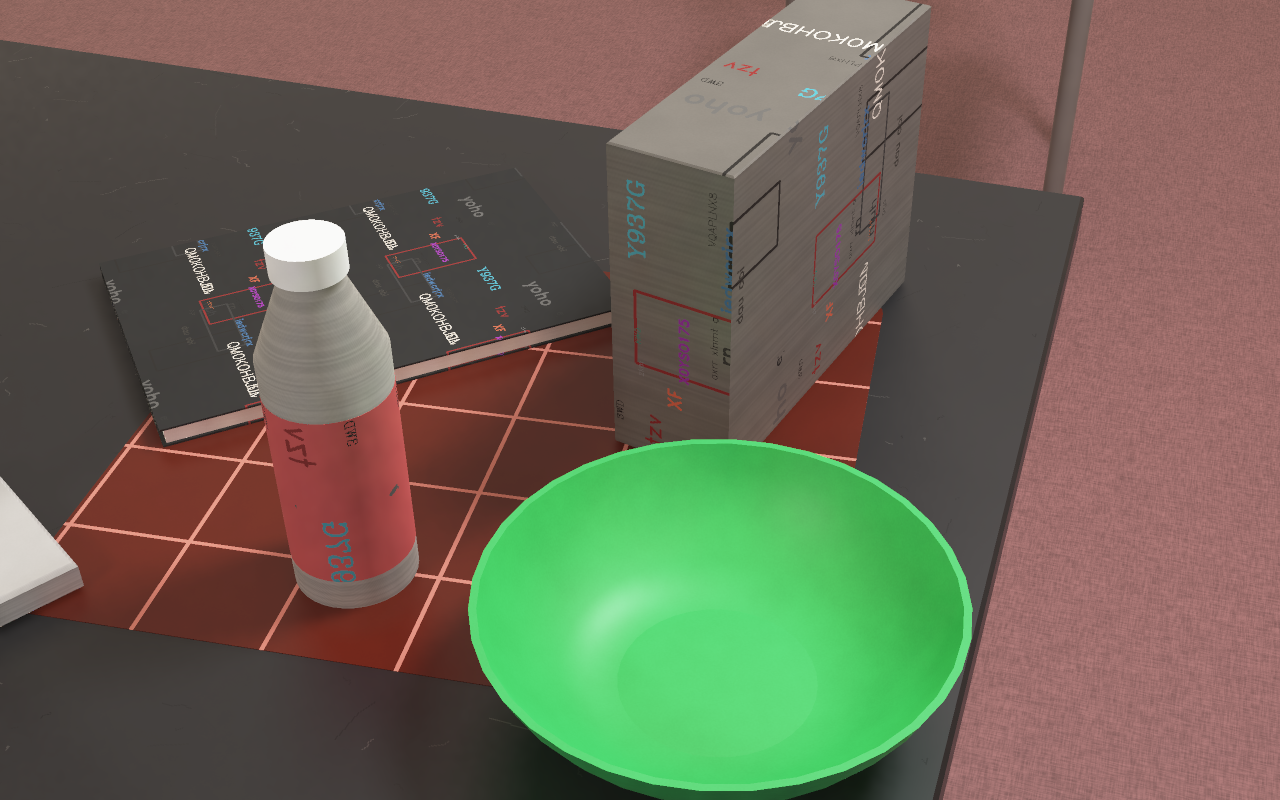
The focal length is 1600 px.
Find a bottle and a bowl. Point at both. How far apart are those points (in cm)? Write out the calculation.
Bottle: pixel (333, 423), depth ≈ 60.6 cm
Bowl: pixel (720, 619), depth ≈ 64.9 cm
Gap in the image plane ≈ 16.9 cm
Depth gap = 64.9 − 60.6 = 4.3 cm
Distance = √(gap in the image plane² + depth gap²) = √(16.9² + 4.3²) = 17.4 cm
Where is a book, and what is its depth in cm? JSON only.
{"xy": [408, 265], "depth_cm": 85.9}
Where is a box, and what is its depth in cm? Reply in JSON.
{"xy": [762, 219], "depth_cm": 66.8}
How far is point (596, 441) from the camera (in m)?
0.75
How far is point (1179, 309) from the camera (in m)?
2.24
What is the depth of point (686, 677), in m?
0.62
